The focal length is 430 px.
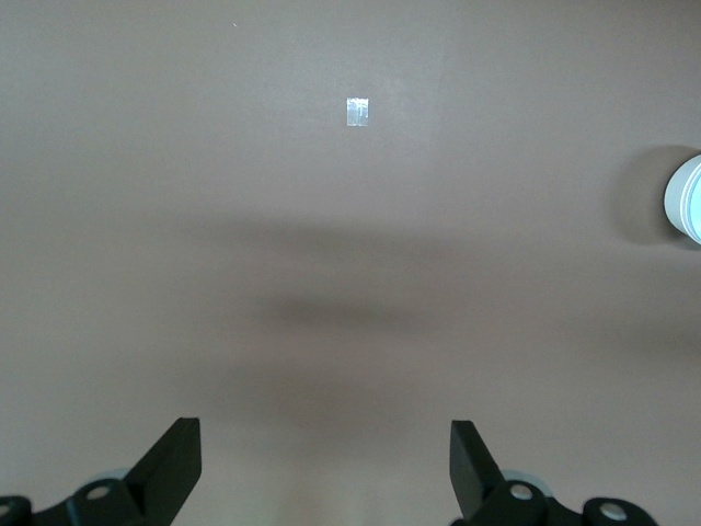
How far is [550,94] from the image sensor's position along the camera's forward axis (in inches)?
18.85

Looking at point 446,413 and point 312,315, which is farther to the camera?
point 446,413

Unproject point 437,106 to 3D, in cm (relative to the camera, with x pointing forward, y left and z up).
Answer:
(48.4, -9.6, 18.4)

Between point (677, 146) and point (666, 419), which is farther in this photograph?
point (666, 419)

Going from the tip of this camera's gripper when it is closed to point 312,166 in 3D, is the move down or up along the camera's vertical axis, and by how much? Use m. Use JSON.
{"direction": "up", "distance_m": 0.182}

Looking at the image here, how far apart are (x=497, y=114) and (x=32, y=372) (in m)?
0.69

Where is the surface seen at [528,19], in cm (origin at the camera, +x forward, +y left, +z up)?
(45.7, -19.0, 27.0)

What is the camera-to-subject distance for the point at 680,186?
48.3cm

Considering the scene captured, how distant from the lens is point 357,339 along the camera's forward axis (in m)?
0.57

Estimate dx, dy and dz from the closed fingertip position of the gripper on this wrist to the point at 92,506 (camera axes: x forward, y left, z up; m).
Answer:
(-0.066, 0.051, 0.006)

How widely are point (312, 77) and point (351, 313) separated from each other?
0.949 ft

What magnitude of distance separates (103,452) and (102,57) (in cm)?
53.4

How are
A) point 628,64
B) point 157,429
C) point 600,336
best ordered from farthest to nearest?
point 157,429 → point 600,336 → point 628,64

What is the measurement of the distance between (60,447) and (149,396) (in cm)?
16.8

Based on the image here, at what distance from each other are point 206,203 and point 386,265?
0.23 m

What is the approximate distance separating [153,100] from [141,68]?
0.114ft

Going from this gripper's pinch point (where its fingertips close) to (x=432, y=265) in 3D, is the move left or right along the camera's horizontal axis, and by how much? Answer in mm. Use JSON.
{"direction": "right", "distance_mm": 109}

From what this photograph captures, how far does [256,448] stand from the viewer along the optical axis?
0.61m

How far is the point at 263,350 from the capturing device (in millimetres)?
571

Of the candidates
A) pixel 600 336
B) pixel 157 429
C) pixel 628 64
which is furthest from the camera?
pixel 157 429

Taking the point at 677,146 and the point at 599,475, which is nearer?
the point at 677,146

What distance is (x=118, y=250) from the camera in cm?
53.2

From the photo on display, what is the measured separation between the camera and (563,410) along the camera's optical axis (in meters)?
0.60

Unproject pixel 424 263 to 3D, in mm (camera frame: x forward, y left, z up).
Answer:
(538, -89, 5)

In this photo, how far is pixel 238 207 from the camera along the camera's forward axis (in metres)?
0.52

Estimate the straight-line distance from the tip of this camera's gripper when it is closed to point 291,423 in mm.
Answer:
470

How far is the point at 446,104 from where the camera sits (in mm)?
483
